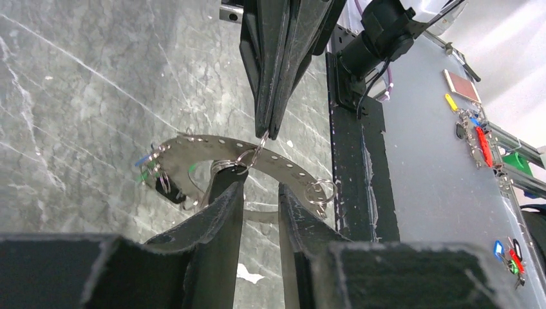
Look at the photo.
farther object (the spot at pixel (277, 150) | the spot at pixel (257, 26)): spot at pixel (277, 150)
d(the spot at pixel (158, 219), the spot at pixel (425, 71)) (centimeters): 70.7
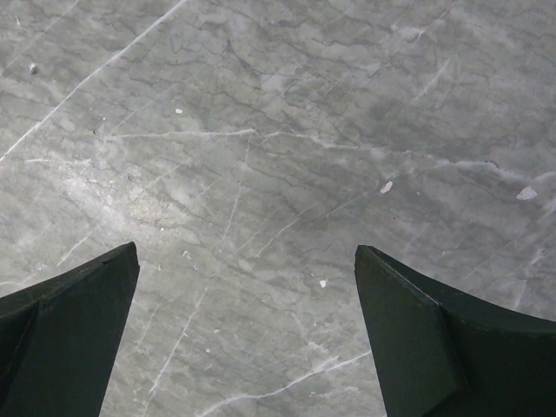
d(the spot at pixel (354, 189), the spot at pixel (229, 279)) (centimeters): 9.4
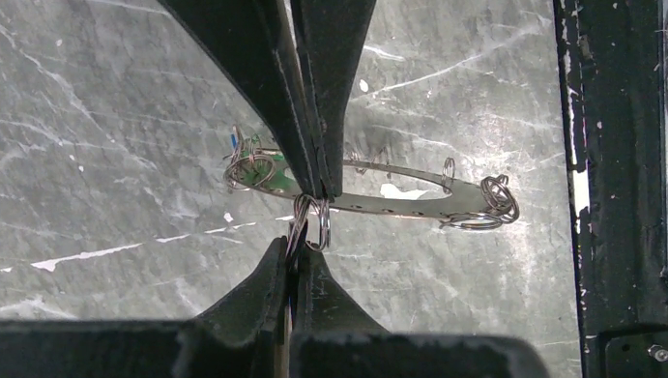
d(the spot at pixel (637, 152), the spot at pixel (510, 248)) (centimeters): 11.0
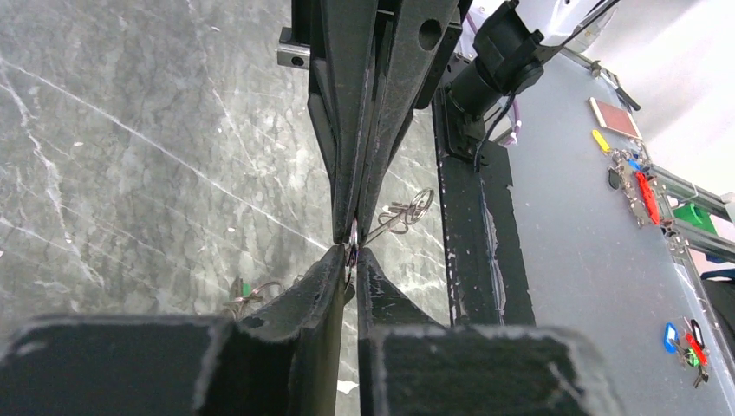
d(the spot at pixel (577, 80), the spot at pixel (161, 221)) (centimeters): 82.7
